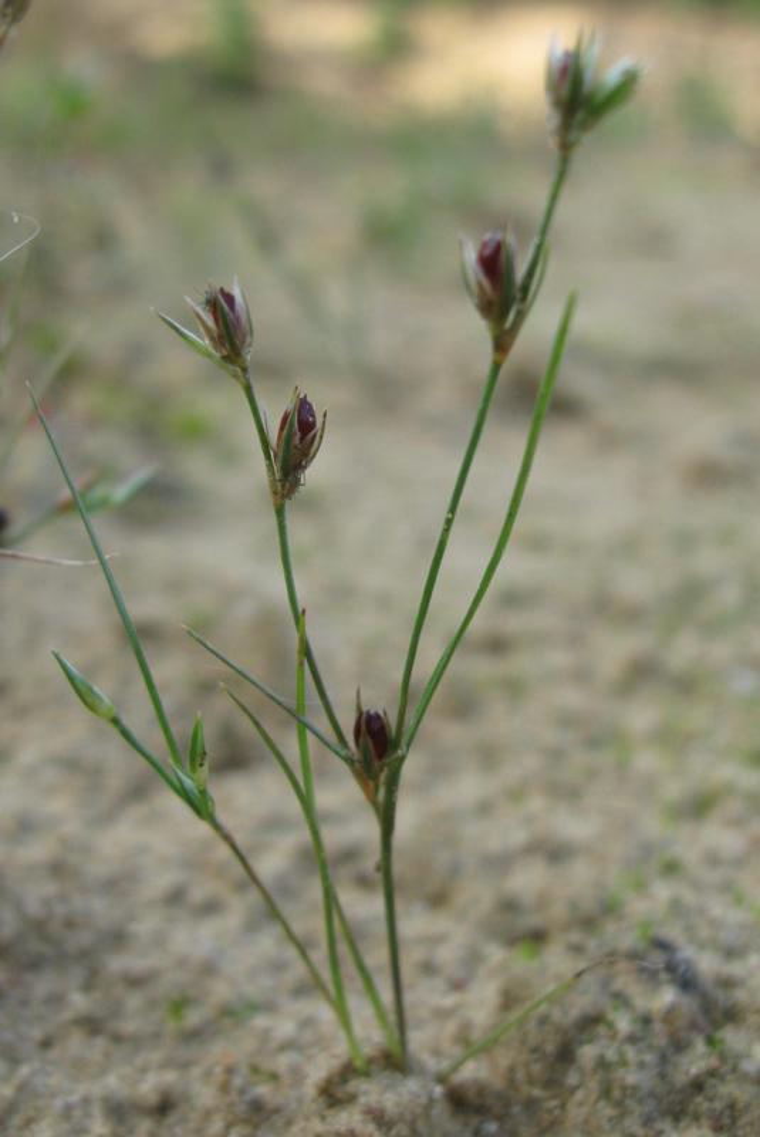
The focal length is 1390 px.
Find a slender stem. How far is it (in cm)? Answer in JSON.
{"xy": [476, 432], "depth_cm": 6.7}
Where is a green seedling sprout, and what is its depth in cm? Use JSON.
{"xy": [289, 478], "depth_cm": 6.9}
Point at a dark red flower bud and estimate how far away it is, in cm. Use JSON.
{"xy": [296, 445], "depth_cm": 6.8}
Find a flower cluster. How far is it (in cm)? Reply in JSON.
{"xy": [583, 90], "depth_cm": 6.6}
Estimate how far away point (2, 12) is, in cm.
7.7
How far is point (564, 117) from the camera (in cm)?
6.7
